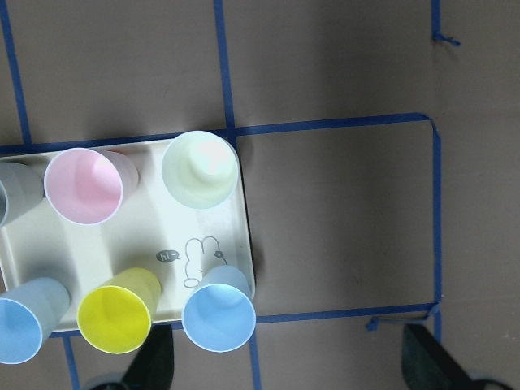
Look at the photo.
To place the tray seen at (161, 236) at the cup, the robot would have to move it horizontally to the left in the image.
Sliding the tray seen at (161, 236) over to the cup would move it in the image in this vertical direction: down.
